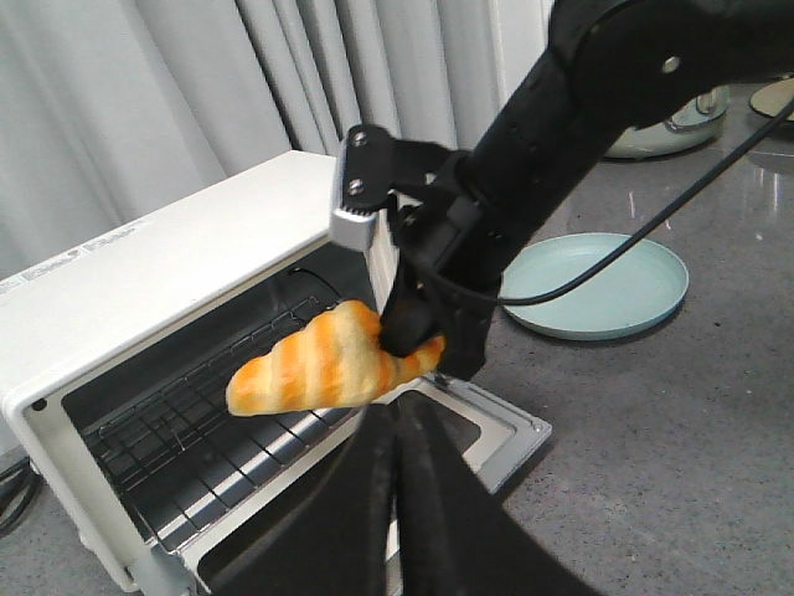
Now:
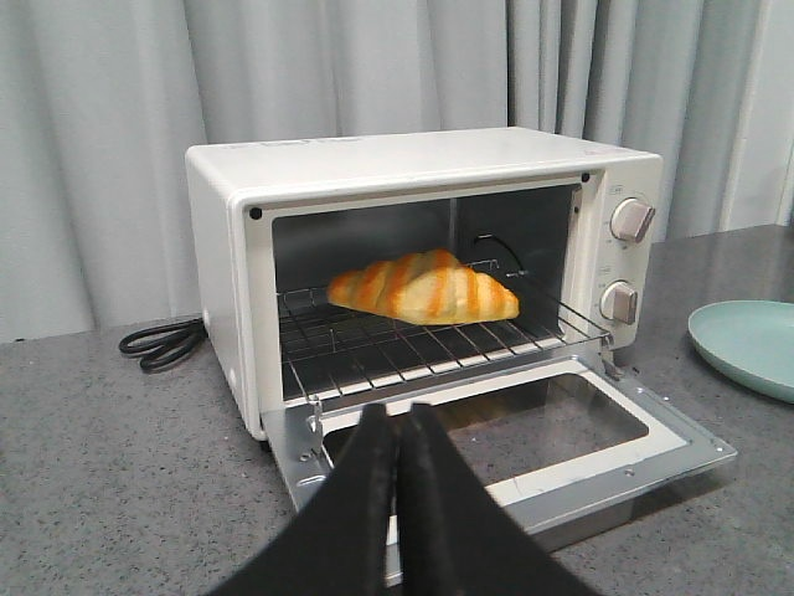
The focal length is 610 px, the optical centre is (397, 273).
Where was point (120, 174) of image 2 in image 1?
out of view
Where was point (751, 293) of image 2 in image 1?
[542, 224]
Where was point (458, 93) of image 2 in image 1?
[224, 118]
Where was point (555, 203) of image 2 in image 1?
hidden
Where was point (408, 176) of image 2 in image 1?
[190, 297]
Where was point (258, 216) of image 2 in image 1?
[43, 406]
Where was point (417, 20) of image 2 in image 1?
[151, 66]
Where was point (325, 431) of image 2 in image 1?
[194, 562]
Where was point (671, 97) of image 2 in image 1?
[429, 55]
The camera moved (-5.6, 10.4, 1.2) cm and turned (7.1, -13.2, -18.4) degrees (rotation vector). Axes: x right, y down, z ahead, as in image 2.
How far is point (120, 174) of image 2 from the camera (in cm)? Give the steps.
Match in image 1: out of view, so can't triangulate
Depth ~ 62.0 cm
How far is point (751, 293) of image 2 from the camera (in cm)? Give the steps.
Match in image 1: (542, 224)
Lens distortion: small
Without the rotation = (542, 224) rotated by (-7.1, 13.2, 18.4) degrees = (697, 374)
Shift in y = 374 - 293 = 81 px
Pixels from centre = 374 - 273 = 101 px
Depth = (focal length * move down - pixels from centre * move ahead) / shift = (610 * 10.4 - 101 * 1.2) / 81 = (6344 - 121.2) / 81 = 6222.8 / 81 = 76.8 cm
